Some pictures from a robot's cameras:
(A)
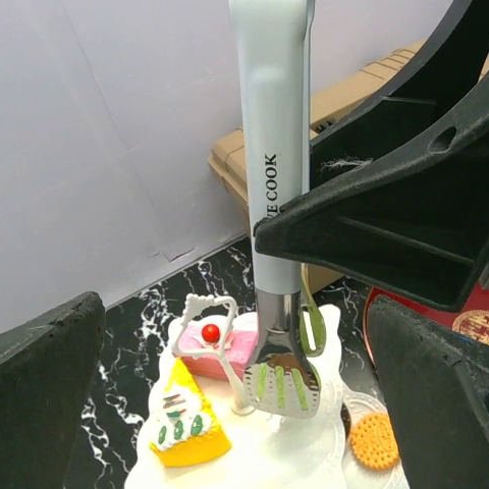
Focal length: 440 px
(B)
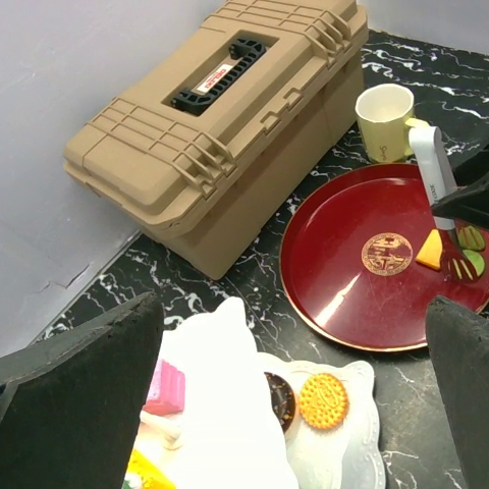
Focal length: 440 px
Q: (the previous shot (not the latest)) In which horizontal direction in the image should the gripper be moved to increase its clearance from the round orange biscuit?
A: Left.
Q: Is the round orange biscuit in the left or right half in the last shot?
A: Right.
